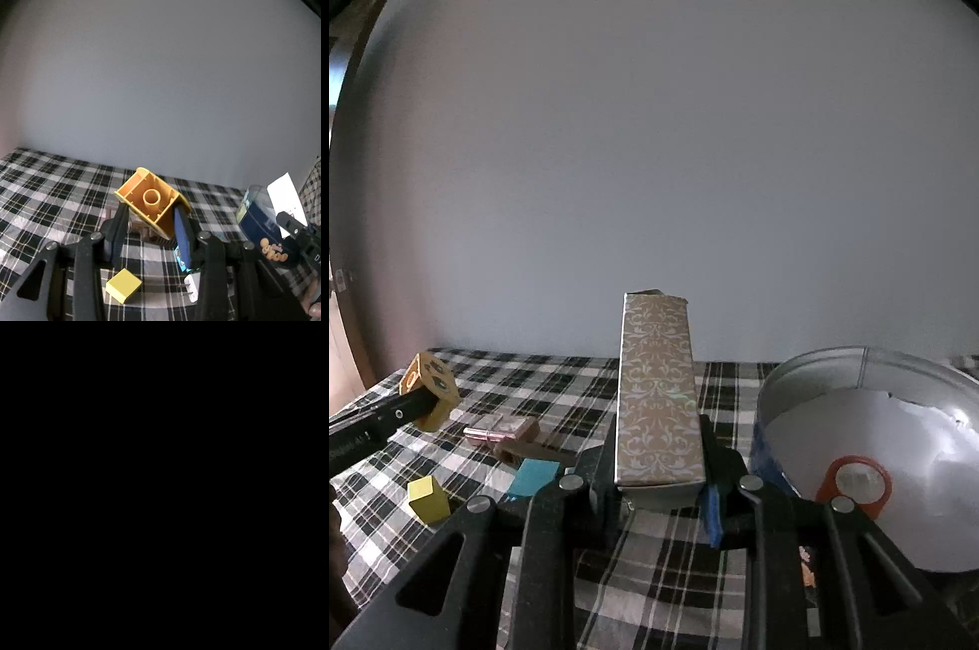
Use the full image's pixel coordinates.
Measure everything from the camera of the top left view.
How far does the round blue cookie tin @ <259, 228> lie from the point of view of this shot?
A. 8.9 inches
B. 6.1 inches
A.

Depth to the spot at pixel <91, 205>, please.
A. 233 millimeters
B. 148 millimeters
A.

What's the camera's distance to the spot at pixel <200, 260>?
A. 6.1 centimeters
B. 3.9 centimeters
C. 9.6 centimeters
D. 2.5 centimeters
A.

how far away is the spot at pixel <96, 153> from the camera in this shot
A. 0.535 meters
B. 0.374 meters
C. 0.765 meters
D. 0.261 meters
B.

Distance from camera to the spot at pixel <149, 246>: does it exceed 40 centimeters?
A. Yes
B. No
B.

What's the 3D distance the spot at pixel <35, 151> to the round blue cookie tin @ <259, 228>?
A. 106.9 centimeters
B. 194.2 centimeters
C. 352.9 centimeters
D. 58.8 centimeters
D.

